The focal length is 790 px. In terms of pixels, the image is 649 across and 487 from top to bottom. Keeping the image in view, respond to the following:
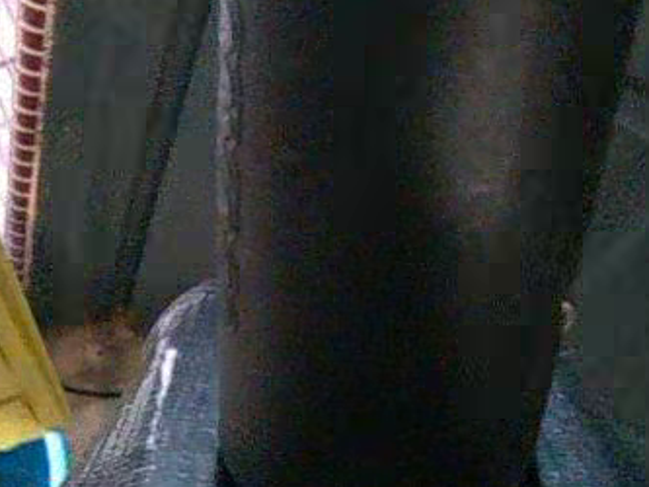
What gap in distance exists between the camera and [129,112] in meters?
0.61

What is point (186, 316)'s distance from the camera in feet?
0.26

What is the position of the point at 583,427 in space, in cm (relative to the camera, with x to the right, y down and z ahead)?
(2.2, 1.6, 6.8)

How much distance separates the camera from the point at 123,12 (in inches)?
20.91

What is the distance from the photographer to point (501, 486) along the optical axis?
0.06 metres

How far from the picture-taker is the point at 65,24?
0.53 m

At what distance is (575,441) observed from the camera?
67 mm

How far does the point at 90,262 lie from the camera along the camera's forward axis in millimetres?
762

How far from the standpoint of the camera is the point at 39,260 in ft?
2.41

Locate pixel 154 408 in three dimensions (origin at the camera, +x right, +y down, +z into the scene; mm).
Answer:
(-15, 14, 67)

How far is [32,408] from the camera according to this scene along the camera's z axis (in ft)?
1.86
